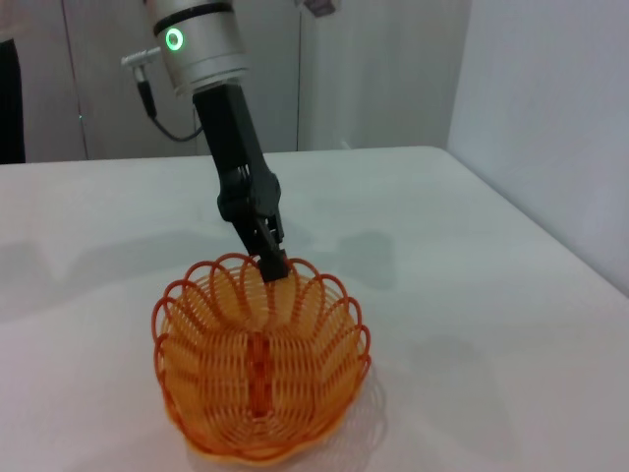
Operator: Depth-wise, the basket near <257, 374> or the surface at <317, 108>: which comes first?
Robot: the basket near <257, 374>
